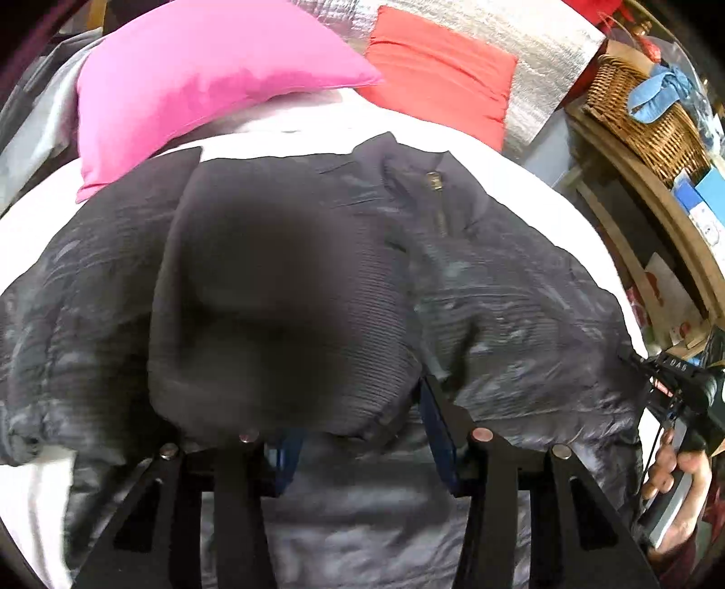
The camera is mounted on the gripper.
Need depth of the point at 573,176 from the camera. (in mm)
710mm

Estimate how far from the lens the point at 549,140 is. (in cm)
65.4cm

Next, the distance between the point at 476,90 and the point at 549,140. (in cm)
42.4cm

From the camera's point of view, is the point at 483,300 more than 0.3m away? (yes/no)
No

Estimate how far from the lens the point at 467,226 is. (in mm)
229mm

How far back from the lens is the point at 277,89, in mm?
219mm

